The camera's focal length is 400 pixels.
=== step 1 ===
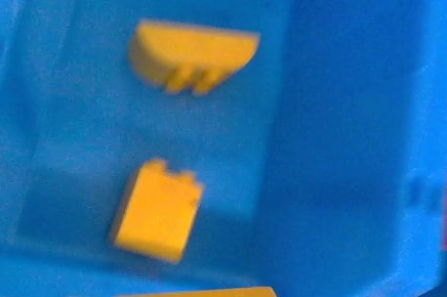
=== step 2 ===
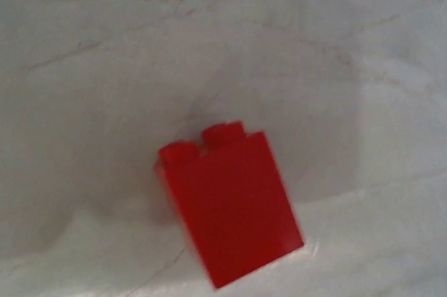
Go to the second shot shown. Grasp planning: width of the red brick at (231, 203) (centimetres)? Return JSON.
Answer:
{"answer_cm": 3.2}
